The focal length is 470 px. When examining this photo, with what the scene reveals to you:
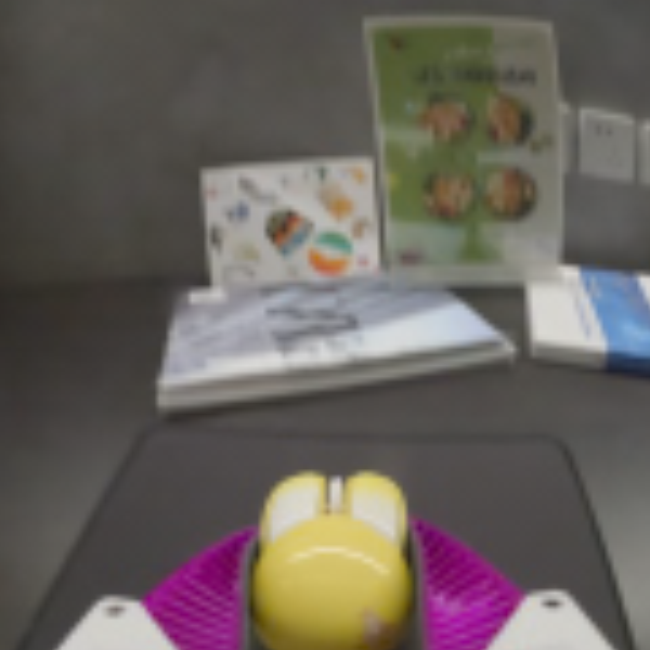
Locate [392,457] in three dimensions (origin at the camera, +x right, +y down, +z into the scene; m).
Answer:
(0.043, 0.084, 0.293)

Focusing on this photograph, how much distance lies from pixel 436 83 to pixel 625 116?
0.286 metres

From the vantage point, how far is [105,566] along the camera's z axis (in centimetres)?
21.2

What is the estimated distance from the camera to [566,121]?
1.668 feet

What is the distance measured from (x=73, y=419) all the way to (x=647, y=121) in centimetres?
74.9

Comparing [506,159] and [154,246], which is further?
[154,246]

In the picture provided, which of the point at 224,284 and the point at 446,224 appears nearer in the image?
the point at 446,224

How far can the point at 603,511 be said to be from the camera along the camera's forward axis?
0.234 m

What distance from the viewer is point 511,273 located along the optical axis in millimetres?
526

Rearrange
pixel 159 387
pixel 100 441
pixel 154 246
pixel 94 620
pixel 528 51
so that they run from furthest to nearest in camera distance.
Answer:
pixel 154 246 → pixel 528 51 → pixel 159 387 → pixel 100 441 → pixel 94 620

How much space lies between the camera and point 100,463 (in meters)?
0.293

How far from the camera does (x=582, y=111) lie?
49.9cm

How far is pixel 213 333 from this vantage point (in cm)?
44.9

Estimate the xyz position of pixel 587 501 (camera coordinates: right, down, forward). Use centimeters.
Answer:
(15.9, 10.4, 23.9)

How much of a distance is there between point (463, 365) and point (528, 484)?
14.4 cm

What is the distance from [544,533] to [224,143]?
553 millimetres

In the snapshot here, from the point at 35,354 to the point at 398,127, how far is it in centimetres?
46.3

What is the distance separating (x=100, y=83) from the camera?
0.543 m

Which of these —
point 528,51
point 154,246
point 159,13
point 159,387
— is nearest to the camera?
point 159,387

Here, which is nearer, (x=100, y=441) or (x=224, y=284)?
(x=100, y=441)

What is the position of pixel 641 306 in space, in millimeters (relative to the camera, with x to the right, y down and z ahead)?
(355, -25, 445)

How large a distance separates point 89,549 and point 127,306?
37.9 cm

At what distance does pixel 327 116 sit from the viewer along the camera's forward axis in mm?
548
